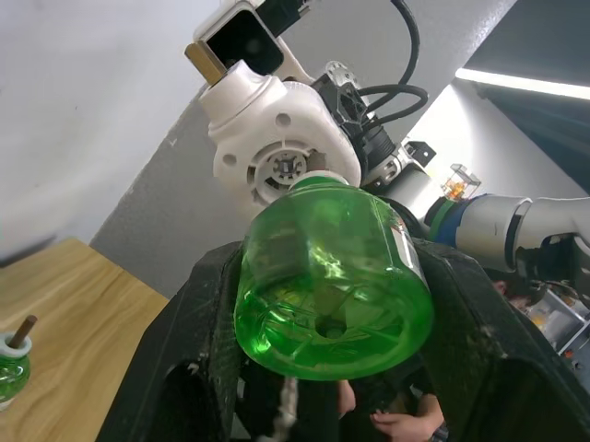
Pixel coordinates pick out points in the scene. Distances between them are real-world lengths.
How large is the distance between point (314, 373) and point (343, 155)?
94 mm

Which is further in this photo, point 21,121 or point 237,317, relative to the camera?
point 21,121

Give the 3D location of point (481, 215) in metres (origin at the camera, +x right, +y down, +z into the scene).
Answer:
(0.149, -0.003, 0.287)

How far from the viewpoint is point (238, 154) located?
0.491 ft

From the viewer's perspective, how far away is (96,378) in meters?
0.341

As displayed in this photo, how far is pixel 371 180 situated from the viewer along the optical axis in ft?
1.024

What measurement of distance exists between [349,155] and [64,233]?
51.4 centimetres

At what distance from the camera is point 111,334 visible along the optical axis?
40.2 centimetres

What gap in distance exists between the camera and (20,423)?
0.875ft

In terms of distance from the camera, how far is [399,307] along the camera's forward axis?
0.072 metres

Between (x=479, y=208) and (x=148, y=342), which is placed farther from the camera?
(x=479, y=208)

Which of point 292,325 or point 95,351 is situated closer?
point 292,325

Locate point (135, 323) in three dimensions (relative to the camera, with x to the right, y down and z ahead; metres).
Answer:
(-0.193, 0.128, 0.445)

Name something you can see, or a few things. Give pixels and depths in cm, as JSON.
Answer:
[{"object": "bottle", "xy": [327, 276], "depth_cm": 6.9}, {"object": "heater", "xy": [277, 157], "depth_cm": 15.1}]

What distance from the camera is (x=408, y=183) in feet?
1.037

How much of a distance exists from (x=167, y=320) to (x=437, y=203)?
0.295 metres

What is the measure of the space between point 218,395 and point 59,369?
342 mm

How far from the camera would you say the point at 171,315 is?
6.7 cm
